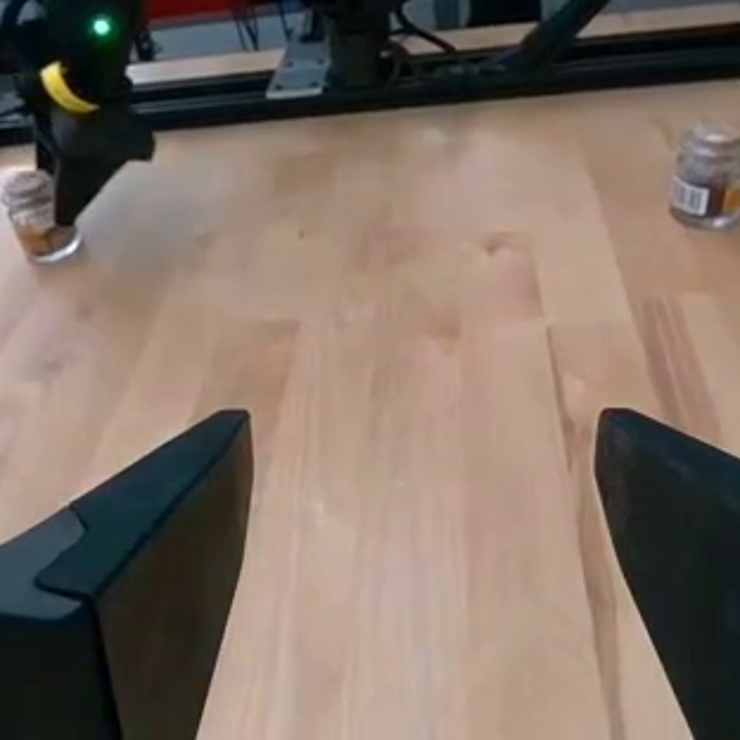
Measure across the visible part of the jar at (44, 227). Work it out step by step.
Physical size: about 6.5 cm
Opposite edges: (17, 174), (60, 259)
Size in pixels = sqrt((60 - 17)^2 + (259 - 174)^2) = 95 px
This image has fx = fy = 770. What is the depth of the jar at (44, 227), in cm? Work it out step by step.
Depth = focal length * physical size / size in pixels = 770 * 6.5 / 95 = 52.7 cm
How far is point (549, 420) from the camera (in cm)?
37.0
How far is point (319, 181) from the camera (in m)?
0.592
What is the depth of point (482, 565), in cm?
31.5
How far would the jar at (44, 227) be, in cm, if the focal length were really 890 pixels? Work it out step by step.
Depth = focal length * physical size / size in pixels = 890 * 6.5 / 95 = 60.9 cm
